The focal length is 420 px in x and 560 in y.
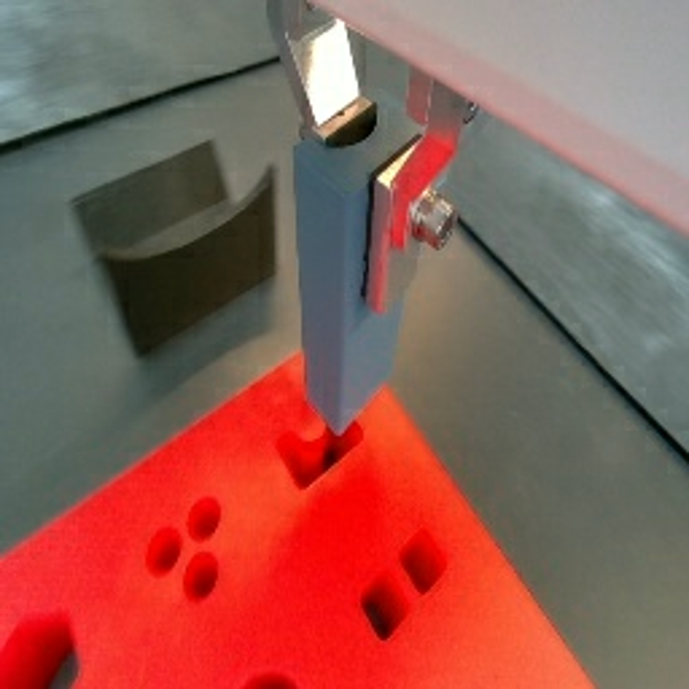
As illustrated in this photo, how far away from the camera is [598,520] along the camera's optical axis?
0.891 feet

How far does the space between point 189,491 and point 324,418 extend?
7.3 centimetres

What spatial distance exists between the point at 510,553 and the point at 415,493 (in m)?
0.086

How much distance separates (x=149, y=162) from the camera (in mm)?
399

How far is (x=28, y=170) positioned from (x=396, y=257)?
0.399m

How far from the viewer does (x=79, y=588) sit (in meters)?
0.181

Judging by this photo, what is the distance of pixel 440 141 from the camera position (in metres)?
0.106

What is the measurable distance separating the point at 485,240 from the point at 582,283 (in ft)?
0.274

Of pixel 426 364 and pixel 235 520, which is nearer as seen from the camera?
pixel 235 520

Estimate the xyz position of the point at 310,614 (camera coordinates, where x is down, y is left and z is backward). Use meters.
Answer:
(0.088, 0.011, -0.185)

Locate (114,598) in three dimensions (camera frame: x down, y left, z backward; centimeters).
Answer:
(8.2, 9.6, -18.0)

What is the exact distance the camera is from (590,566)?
25.7cm

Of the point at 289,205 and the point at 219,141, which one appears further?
the point at 219,141

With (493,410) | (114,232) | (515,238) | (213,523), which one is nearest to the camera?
(213,523)

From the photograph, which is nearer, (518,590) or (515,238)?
(518,590)

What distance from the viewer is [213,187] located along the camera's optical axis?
0.366 m

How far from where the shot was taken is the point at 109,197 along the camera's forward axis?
32.4cm

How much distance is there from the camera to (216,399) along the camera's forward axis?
28.8cm

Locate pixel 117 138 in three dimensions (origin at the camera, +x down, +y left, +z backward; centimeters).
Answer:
(-15.5, 21.6, -41.2)

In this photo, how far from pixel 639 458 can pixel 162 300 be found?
0.343 m

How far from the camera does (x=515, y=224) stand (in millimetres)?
368

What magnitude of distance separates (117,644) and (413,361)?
0.224m

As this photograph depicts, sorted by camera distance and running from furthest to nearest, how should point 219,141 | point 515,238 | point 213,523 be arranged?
point 219,141
point 515,238
point 213,523
